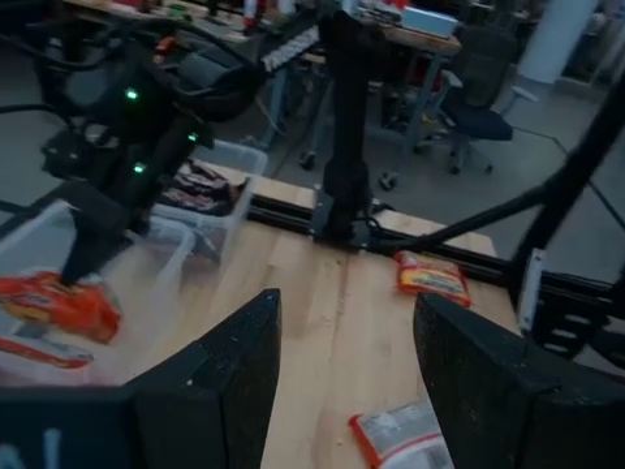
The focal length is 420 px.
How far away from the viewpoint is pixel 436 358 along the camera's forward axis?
0.296 feet

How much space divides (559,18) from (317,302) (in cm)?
599.7

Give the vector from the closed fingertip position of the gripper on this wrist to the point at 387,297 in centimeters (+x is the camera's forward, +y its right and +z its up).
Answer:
(64.8, 12.4, -9.4)

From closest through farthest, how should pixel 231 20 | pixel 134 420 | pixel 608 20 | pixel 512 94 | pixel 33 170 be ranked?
pixel 134 420 < pixel 33 170 < pixel 231 20 < pixel 512 94 < pixel 608 20

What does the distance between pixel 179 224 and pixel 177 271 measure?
60 millimetres

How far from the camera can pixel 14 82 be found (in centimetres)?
302.6

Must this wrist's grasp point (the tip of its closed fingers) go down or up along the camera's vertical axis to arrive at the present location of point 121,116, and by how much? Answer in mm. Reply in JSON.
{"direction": "up", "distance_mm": 125}

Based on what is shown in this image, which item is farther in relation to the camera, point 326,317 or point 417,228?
point 417,228

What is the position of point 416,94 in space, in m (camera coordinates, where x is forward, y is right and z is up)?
(3.612, 0.888, 1.199)

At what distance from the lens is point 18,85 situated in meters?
3.023

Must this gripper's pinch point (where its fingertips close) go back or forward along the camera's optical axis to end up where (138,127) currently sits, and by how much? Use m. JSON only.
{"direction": "forward", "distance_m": 0.282}

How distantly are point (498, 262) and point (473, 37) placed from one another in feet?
10.044

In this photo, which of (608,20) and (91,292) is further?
(608,20)

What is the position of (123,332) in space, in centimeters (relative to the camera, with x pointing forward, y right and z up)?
(41.4, -18.6, -9.7)

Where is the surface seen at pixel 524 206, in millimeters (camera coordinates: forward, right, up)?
(757, 383, 50)

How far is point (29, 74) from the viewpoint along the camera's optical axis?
319.8cm

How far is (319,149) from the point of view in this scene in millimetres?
3270

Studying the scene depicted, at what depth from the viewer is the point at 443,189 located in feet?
10.453

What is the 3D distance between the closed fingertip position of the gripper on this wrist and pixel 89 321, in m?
0.389

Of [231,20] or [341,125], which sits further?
[231,20]

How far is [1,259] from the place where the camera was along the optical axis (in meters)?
0.467

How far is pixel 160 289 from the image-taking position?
1.572 feet

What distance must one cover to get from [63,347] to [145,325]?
0.285 ft

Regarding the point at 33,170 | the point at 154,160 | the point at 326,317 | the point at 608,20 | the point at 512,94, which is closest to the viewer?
the point at 154,160

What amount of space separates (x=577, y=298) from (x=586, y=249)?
8.160 feet

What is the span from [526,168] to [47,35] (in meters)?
3.926

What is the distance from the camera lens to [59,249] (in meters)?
0.549
